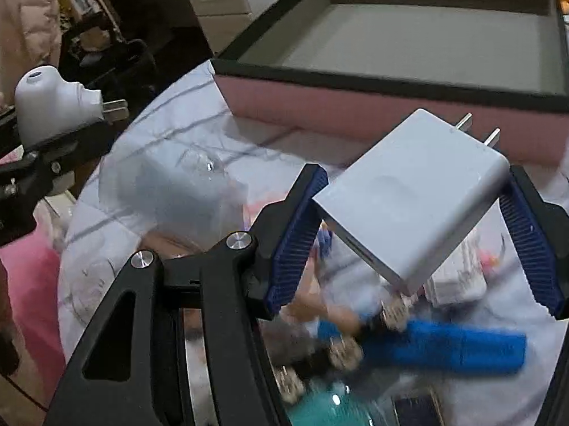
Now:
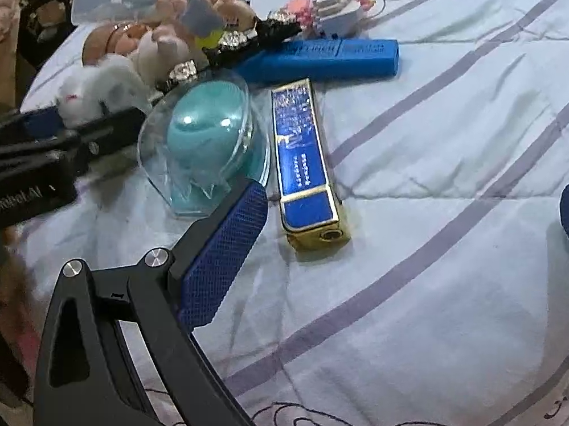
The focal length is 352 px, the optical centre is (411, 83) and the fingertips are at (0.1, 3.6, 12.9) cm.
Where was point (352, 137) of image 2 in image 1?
out of view
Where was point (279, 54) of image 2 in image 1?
[393, 344]
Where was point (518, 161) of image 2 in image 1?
out of view
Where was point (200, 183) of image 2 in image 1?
out of view
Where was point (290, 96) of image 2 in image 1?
[413, 407]
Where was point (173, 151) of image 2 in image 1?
out of view
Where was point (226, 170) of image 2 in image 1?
out of view
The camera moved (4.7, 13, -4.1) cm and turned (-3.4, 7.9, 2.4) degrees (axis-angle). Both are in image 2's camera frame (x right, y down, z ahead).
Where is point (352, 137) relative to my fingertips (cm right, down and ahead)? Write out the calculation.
In image 1: out of view, so can't triangulate
Estimated depth ≈ 14.6 cm
Right of the camera = (x − centre x) × depth / focal length = (352 − 411) × 14.6 / 352 = -2.4 cm
Down from the camera = (y − centre y) × depth / focal length = (137 − 83) × 14.6 / 352 = 2.2 cm
Offset = (right, down, depth) − fingertips = (-2.4, 2.2, 14.6) − (0.1, 3.6, 12.9) = (-2.5, -1.4, 1.7) cm
Between the fingers? no
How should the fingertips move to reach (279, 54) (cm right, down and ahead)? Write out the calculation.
In image 1: (393, 344)
Lens distortion: too large to triangulate
Estimated depth ≈ 17.3 cm
Right of the camera ≈ -6.8 cm
Down from the camera ≈ -1.5 cm
Offset = (right, down, depth) − fingertips = (-6.8, -1.5, 17.3) − (0.1, 3.6, 12.9) = (-6.9, -5.1, 4.4) cm
Between the fingers? no
